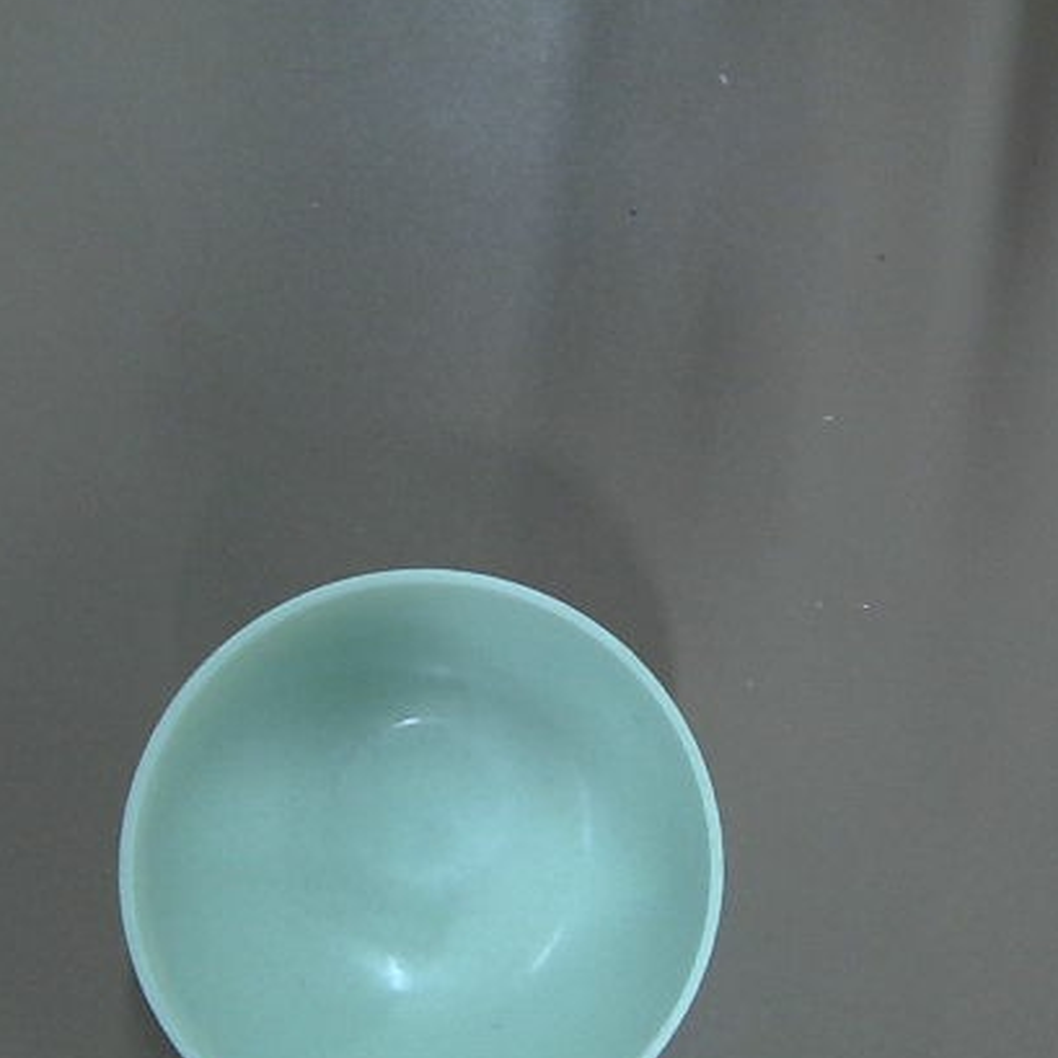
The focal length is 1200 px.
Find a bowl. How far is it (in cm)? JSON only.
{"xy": [422, 870], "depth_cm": 31.8}
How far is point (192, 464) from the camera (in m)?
0.320
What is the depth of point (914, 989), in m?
0.333
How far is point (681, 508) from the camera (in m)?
0.328
